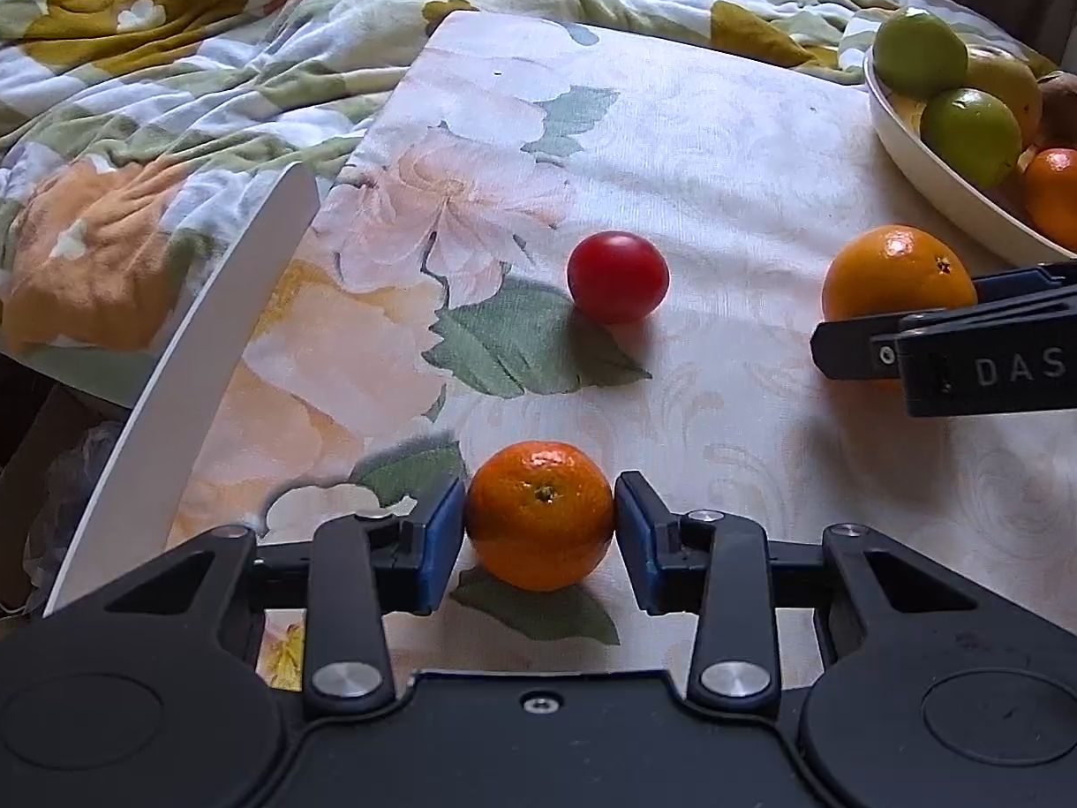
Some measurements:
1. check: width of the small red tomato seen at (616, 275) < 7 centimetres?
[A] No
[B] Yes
B
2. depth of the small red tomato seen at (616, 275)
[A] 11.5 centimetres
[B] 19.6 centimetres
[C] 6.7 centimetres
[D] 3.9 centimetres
B
